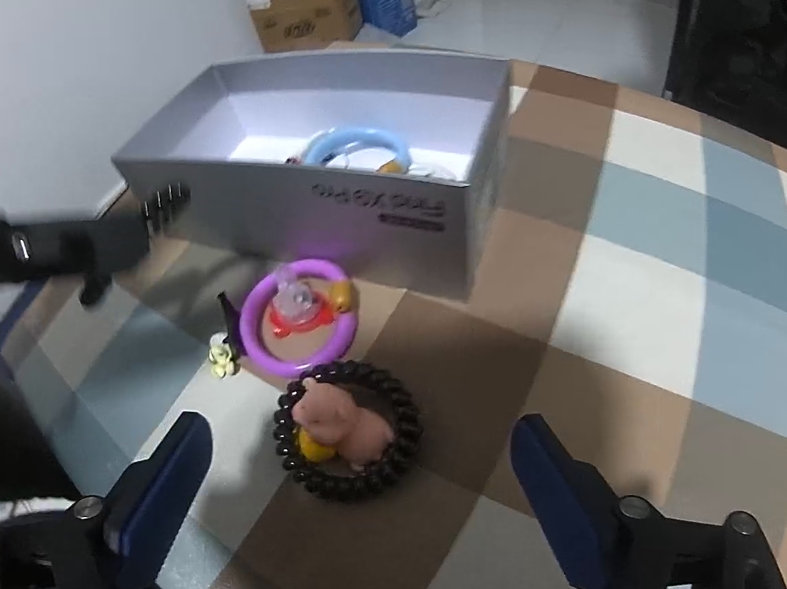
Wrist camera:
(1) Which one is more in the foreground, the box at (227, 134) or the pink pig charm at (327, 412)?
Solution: pink pig charm
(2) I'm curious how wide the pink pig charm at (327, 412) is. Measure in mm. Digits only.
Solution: 18
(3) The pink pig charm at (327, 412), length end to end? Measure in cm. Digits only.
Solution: 3.3
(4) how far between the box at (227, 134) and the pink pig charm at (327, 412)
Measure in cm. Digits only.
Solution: 20.8
